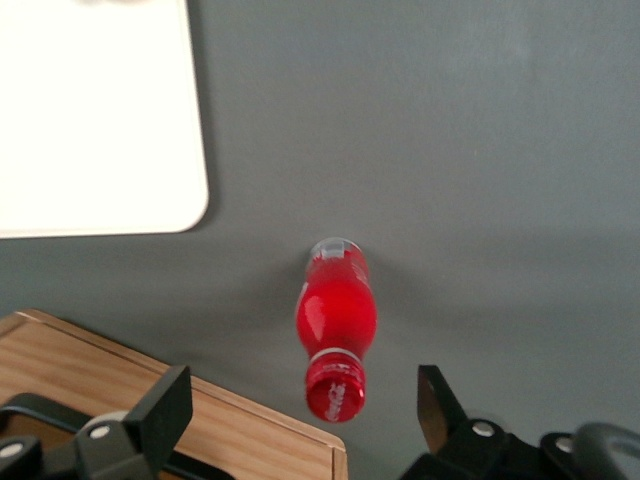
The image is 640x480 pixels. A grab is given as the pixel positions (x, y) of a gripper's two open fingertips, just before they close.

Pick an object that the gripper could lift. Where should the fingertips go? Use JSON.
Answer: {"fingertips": [[284, 346], [382, 338]]}

